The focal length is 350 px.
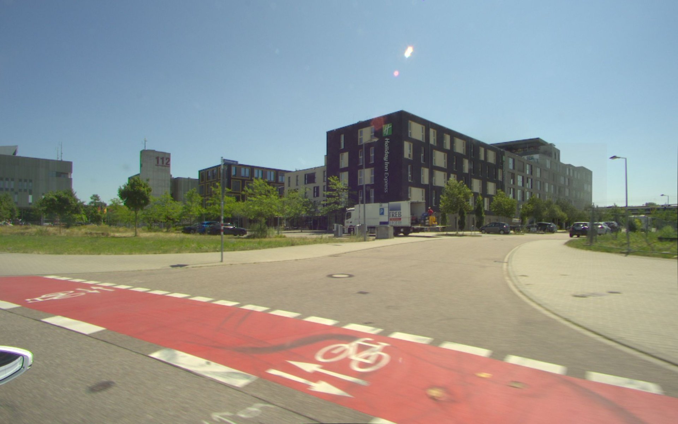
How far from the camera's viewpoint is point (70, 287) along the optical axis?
316 inches

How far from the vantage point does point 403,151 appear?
156 ft

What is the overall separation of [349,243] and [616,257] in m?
14.4

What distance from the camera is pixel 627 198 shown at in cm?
3216

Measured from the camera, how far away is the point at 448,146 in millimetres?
56337

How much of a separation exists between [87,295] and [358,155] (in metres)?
48.3

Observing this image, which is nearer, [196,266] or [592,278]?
[592,278]

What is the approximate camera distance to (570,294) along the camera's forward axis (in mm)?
7457

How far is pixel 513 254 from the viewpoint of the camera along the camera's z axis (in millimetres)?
17860

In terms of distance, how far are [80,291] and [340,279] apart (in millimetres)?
5861

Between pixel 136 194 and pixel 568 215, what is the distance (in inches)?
3104

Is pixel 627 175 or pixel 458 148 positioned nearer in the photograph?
pixel 627 175

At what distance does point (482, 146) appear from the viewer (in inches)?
2558

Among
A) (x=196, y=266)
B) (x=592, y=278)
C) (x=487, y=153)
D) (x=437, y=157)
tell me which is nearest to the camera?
(x=592, y=278)

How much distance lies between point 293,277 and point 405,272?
3457mm

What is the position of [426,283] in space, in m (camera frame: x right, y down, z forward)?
(2.19, 1.58, 8.77)

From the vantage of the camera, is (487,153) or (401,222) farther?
(487,153)

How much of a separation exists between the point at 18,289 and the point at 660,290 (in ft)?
46.8

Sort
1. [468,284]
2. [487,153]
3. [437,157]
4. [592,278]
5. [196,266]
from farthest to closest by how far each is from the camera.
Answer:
[487,153]
[437,157]
[196,266]
[592,278]
[468,284]

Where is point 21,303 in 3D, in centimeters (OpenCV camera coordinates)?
(-602, 155, 657)

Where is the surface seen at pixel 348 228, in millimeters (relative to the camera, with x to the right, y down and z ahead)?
(981, 1089, 39995)

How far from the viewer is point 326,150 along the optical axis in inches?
2315

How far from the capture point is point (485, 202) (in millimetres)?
65563
